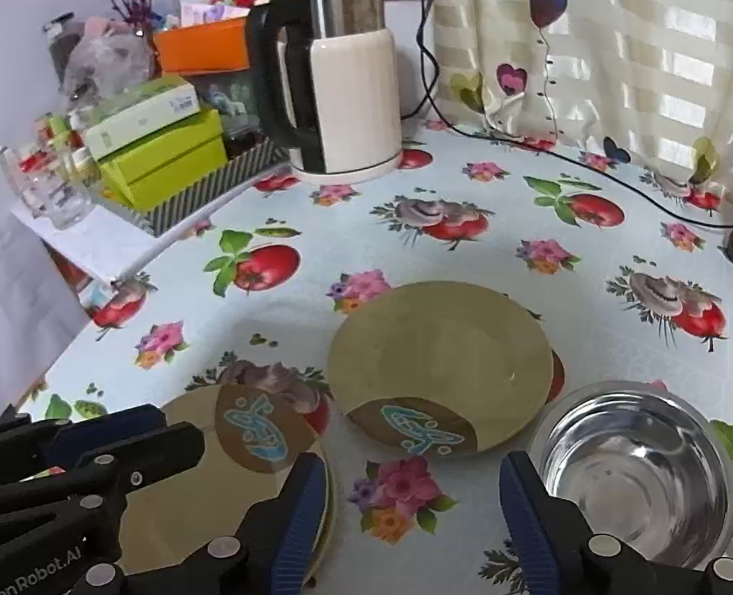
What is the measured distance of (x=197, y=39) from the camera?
53.7cm

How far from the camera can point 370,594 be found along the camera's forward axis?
18.9 cm

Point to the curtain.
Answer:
(692, 12)

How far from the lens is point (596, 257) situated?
1.185 ft

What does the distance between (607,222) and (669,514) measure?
0.312 meters

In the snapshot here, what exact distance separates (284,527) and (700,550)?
21.0 cm

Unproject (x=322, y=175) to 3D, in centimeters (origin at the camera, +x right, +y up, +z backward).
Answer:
(-5.4, 14.4, -49.9)

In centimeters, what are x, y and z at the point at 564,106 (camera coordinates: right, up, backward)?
(24.7, 25.5, -48.2)

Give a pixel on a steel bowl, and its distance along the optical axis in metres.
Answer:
(635, 476), 0.209 metres

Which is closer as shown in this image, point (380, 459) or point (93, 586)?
point (93, 586)

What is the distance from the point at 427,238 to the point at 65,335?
111.2 cm

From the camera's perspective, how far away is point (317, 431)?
0.880ft

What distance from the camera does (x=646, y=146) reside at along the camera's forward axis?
0.450m

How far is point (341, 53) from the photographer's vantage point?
40.3 centimetres

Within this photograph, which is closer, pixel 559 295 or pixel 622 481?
pixel 622 481

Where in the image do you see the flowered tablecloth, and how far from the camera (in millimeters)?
[451, 583], 187 millimeters

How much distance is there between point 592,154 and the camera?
1.698 ft

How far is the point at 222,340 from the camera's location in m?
0.340

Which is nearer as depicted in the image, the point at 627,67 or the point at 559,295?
the point at 559,295

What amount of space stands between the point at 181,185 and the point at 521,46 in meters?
0.474
